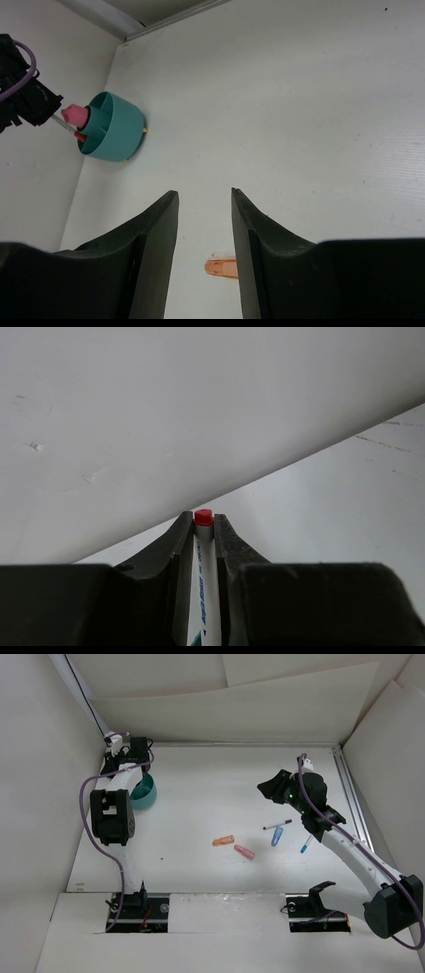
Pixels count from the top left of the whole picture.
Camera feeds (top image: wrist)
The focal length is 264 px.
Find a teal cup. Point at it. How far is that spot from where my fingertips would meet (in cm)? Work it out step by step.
Where the fingertips would meet: pixel (204, 195), depth ≈ 14.9 cm
Teal cup: pixel (120, 136), depth ≈ 54.1 cm
Ahead = object depth - fingertip depth = 54.1 - 14.9 = 39.2 cm
Right of the fingertips ≈ -18.9 cm
Down from the fingertips ≈ -7.0 cm
Total distance = √(ahead² + right² + down²) = √(39.2² + (-18.9)² + (-7.0)²) = 44.1 cm
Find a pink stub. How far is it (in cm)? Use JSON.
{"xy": [75, 114], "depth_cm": 52.1}
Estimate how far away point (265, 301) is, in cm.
6.2
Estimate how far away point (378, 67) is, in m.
0.327
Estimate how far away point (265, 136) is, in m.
0.405
